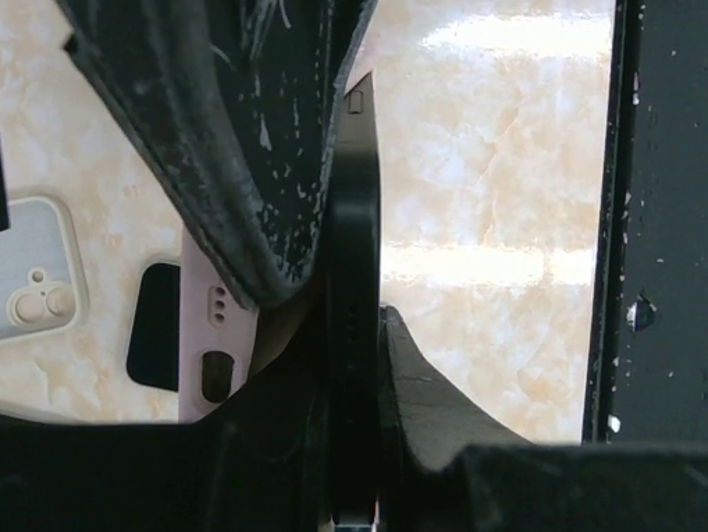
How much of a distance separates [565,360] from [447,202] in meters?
0.114

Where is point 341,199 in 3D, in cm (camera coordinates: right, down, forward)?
(-0.2, -0.9, 8.5)

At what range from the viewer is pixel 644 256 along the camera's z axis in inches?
13.44

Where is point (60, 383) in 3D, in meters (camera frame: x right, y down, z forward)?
(-0.166, 0.066, 0.340)

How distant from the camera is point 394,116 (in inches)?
13.10

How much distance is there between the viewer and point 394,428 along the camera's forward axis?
78mm

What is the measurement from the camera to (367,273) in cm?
8.8

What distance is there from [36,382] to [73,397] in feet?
0.072

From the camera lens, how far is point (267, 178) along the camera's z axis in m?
0.064

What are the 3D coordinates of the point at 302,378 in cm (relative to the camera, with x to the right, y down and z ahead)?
(-0.8, 1.8, 9.7)

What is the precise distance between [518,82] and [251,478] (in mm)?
326

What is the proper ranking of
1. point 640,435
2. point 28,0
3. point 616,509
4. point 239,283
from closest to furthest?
point 616,509, point 239,283, point 28,0, point 640,435

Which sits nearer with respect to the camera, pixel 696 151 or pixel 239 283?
pixel 239 283

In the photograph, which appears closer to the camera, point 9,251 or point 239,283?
point 239,283

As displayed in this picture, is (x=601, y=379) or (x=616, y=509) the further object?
(x=601, y=379)

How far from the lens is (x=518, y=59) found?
331mm

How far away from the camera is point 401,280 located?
0.340 m

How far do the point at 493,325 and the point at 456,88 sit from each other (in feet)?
0.442

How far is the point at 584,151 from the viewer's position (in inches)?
13.27

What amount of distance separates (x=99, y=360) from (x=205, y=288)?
28.6 cm

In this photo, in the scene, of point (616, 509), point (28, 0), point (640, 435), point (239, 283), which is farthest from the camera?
point (640, 435)

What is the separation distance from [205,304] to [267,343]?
0.012 metres

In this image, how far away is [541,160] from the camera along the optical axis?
0.337 meters
